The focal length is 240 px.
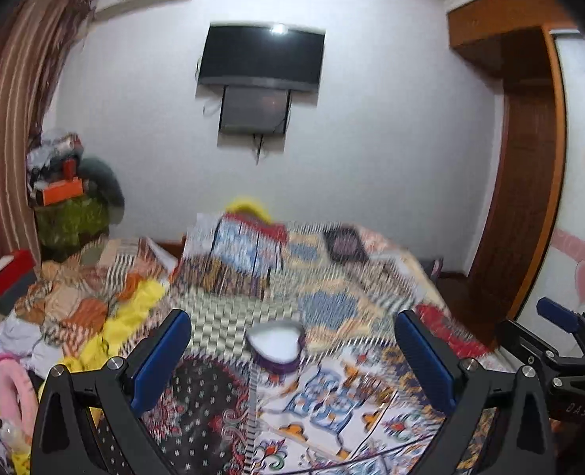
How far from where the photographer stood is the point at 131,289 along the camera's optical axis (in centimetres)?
73.0

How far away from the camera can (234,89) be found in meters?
1.20

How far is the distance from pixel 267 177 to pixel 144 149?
84.7cm

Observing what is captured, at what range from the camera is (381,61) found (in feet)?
4.10

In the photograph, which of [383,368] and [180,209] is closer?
[383,368]

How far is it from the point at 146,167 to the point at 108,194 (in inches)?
12.55

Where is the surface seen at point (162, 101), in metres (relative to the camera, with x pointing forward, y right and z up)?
(1.207, -0.824, 0.871)

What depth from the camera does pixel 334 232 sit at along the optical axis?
3.143ft

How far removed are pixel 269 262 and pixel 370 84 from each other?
1373 mm

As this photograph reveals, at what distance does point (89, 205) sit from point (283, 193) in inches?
50.51

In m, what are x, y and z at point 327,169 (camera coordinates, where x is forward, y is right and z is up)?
(1.503, 0.222, 0.436)

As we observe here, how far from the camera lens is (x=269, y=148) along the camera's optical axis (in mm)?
1419

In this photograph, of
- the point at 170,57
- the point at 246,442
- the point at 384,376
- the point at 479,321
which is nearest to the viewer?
the point at 246,442

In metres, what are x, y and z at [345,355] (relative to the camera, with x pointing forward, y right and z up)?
(0.327, 0.079, -0.176)

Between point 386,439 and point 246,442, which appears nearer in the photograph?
point 386,439

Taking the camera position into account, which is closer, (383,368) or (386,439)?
(386,439)

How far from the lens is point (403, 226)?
5.605ft

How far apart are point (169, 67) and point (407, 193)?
1.86 metres

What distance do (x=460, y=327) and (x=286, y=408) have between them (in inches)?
16.22

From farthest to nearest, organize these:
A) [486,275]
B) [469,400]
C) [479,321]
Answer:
[486,275]
[479,321]
[469,400]

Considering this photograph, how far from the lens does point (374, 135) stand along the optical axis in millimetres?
1445

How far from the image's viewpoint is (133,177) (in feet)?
4.42

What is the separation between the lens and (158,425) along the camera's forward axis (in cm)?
20.0
